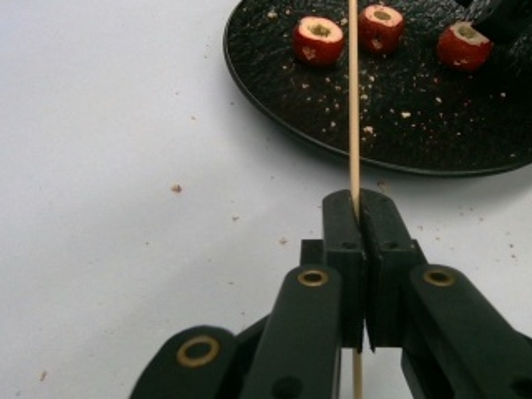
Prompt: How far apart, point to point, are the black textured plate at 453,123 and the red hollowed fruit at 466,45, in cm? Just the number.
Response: 5.5

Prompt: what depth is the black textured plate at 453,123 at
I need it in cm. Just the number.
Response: 19.4

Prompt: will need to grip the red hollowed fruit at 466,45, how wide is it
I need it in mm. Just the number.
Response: 30

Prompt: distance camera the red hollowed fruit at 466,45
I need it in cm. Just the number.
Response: 21.2

